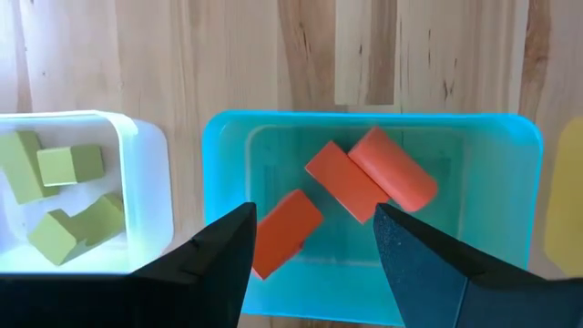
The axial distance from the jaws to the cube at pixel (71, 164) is 11.8 cm.
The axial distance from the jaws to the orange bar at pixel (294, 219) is 8.6 cm.
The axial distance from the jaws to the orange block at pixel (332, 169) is 9.9 cm.
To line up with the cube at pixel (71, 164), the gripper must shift left.
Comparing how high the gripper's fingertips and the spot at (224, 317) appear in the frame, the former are higher.
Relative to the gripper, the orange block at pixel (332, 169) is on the right.
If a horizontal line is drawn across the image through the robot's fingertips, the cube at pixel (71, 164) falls above it.
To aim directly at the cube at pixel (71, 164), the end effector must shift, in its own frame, down.
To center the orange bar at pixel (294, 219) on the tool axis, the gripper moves 1.0 cm to the left and 5.0 cm down.
